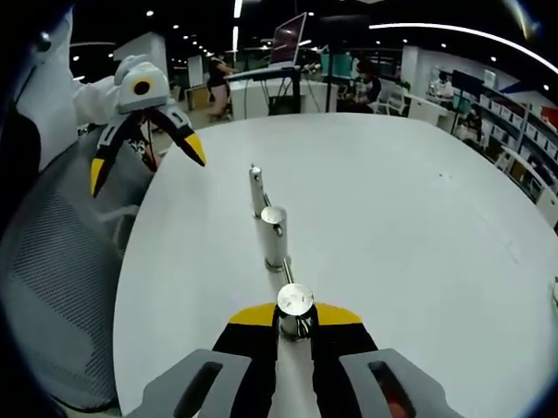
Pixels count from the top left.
Prompt: The point at (329, 227) vs the point at (331, 99), which is nearer the lens?
Response: point at (329, 227)

Prompt: Pick the nearer of the point at (359, 220) and the point at (329, 84).
Response: point at (359, 220)

Prompt: Which object, the point at (194, 277) or the point at (179, 338), has more distance to the camera?
Response: point at (194, 277)

Prompt: the depth at the point at (342, 256)? Report lengths in mm. Digits only.
Response: 189

Prompt: How far does the point at (342, 256) sit from the point at (331, 99)? Report lengths in mm. Digits only.
Response: 2194

